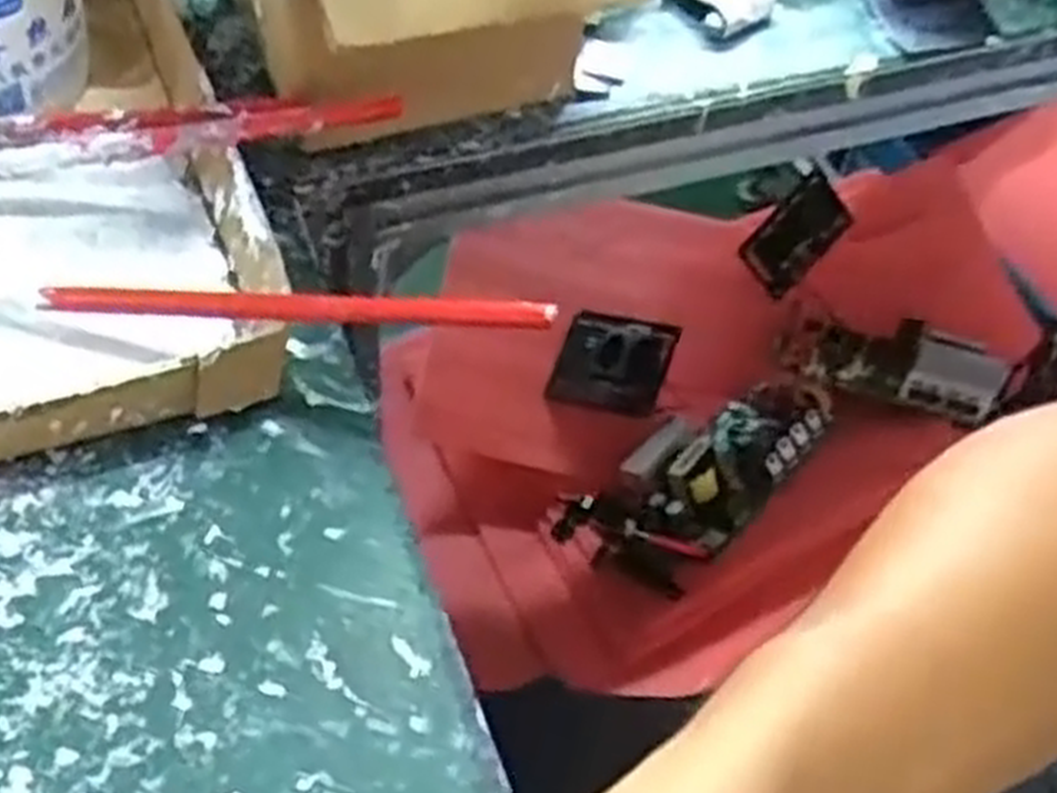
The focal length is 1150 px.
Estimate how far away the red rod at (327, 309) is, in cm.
42.8
